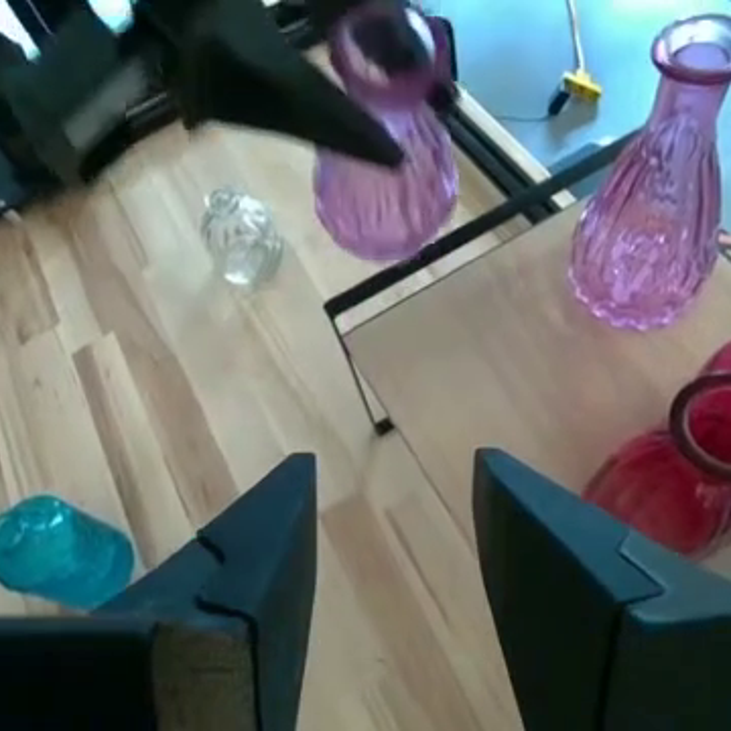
### Which direction, right or left, would you tug the tall pink vase seen at (x=656, y=187) to get it nearer the middle of the image?
left

### The pink ribbed vase seen at (x=382, y=167) is not as close as the tall pink vase seen at (x=656, y=187) to which side edge of the photo, right or left?
right

